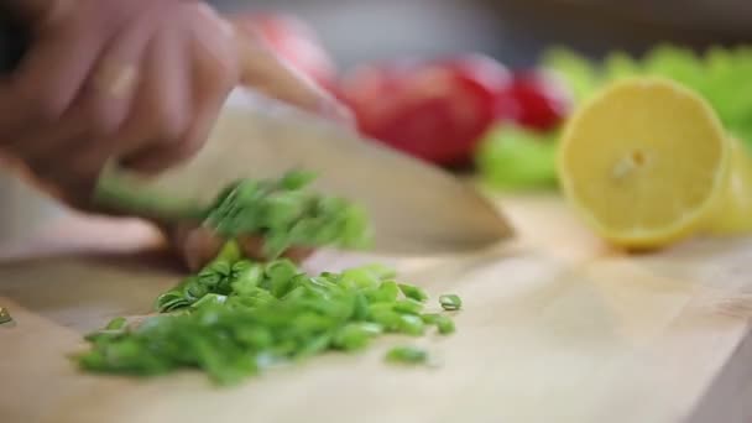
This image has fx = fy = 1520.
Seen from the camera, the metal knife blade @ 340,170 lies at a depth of 59.5 cm.
